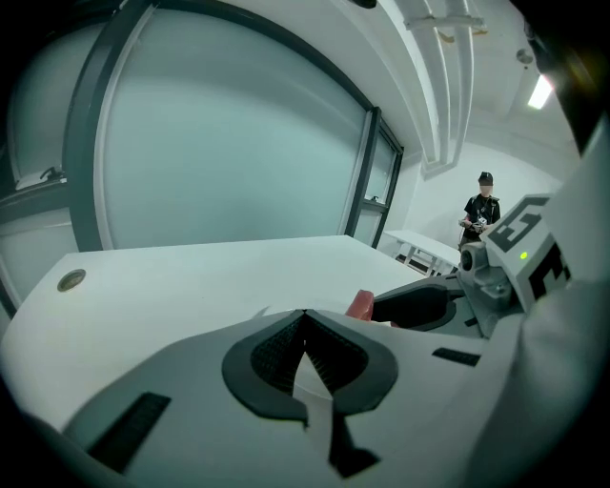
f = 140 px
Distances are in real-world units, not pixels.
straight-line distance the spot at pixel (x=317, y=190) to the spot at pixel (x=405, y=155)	154.4 cm
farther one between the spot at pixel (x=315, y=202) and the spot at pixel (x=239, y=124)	the spot at pixel (x=315, y=202)
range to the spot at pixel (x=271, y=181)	72.6 cm
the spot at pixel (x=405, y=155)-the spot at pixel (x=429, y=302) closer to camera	the spot at pixel (x=429, y=302)
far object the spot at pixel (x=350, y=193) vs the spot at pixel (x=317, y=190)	the spot at pixel (x=350, y=193)
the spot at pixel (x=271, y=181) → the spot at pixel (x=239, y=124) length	32.0 cm
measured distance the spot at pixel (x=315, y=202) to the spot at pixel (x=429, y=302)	95.8 cm
